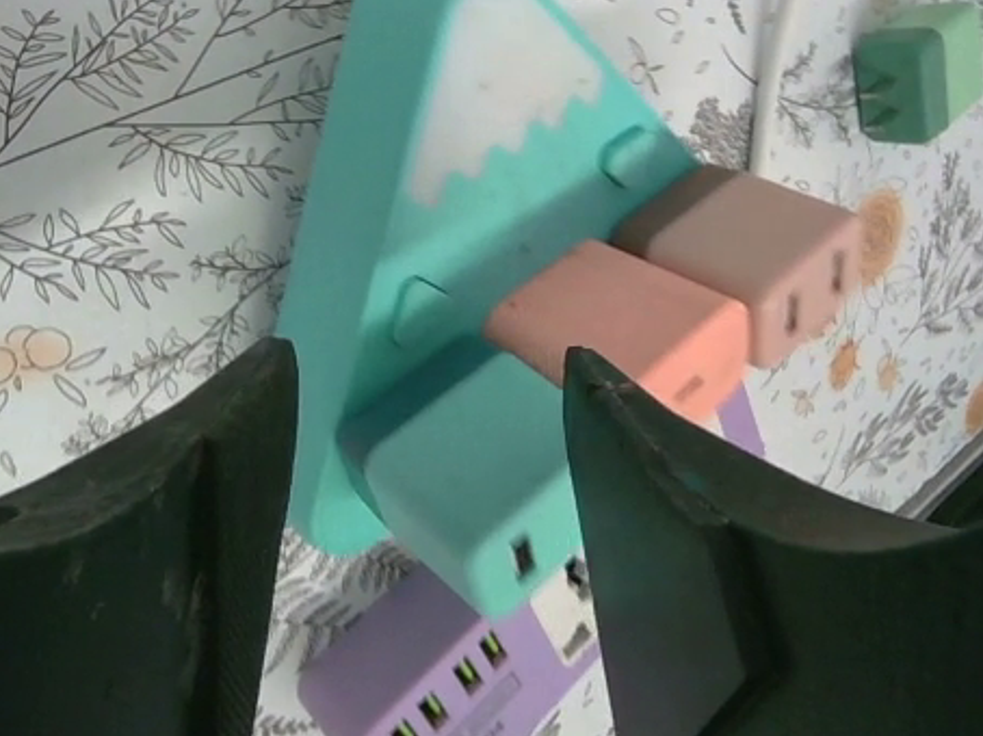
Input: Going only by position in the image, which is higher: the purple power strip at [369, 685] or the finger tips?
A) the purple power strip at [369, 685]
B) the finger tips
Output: B
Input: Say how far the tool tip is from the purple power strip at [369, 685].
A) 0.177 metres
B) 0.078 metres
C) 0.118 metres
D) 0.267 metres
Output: C
